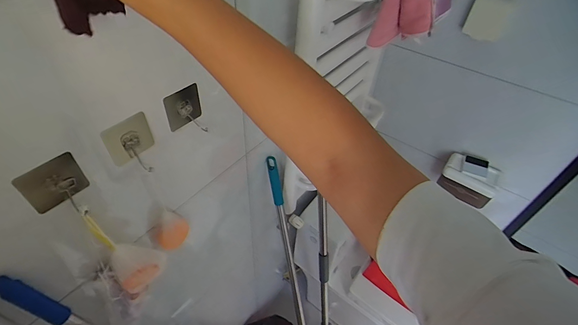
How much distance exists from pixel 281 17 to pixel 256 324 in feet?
4.215

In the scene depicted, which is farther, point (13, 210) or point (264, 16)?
point (264, 16)

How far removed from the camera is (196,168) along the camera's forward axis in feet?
1.885

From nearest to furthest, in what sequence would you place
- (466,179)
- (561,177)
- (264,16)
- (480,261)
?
(480,261), (264,16), (466,179), (561,177)

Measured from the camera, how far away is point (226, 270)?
1.568 meters

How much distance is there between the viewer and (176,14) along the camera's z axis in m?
0.246

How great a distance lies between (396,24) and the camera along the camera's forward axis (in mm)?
713

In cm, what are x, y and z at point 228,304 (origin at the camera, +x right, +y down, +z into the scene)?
(-27.3, 64.3, 139.9)

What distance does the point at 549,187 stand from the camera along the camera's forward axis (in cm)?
144.2

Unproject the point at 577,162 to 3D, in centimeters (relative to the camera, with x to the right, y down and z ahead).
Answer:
(117.9, 0.1, 126.0)

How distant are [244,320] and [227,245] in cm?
35.6

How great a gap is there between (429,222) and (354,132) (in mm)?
100

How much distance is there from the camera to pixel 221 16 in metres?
0.255

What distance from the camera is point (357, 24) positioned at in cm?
75.9

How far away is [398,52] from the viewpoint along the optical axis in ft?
3.913

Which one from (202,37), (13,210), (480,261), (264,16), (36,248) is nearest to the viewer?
(480,261)

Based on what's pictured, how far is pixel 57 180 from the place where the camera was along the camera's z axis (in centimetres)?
38.4

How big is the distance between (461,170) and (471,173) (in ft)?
0.112

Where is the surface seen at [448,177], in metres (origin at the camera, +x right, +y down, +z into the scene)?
(0.630, 0.059, 1.213)

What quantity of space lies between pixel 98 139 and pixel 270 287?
131.7cm

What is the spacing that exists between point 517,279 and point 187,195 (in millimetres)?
510

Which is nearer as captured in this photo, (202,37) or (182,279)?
(202,37)

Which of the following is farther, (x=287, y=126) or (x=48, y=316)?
(x=48, y=316)
